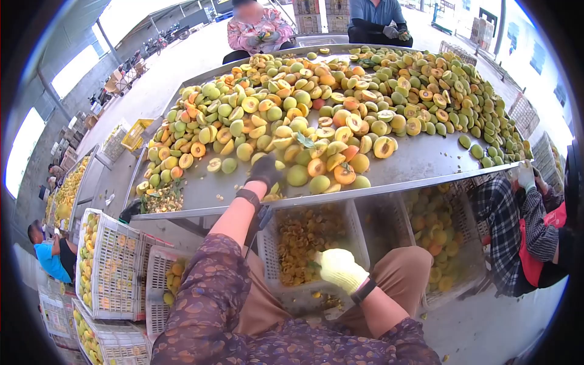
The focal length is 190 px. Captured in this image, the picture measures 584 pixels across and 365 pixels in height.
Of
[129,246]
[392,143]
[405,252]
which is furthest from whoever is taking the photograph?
[129,246]

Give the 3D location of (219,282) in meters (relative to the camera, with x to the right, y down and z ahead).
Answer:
(-0.119, 0.152, 0.258)

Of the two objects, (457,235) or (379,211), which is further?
(379,211)

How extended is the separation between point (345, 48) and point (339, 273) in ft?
4.467

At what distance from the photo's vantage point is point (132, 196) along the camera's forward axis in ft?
2.230

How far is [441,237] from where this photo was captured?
55.4 cm

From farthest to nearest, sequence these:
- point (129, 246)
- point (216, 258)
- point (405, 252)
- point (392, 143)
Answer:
1. point (129, 246)
2. point (392, 143)
3. point (405, 252)
4. point (216, 258)

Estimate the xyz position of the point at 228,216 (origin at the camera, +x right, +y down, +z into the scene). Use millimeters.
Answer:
(-140, 60, 379)

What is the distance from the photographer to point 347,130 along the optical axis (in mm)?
554

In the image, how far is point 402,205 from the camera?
60.9cm

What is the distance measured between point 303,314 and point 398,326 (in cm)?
59.7

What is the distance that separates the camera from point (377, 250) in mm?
783

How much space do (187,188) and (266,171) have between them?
1.266ft

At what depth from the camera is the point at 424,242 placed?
1.998ft

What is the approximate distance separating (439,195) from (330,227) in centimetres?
59.7

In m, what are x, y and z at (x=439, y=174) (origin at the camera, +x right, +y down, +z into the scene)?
(0.513, -0.048, 0.516)

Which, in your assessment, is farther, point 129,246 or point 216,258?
point 129,246

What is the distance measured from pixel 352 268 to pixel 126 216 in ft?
2.843

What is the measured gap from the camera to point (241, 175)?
0.641 meters

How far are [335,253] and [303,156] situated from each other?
0.285 meters

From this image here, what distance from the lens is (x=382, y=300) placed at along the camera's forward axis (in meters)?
0.313

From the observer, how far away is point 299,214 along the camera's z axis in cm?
92.2

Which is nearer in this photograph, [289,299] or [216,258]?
[216,258]
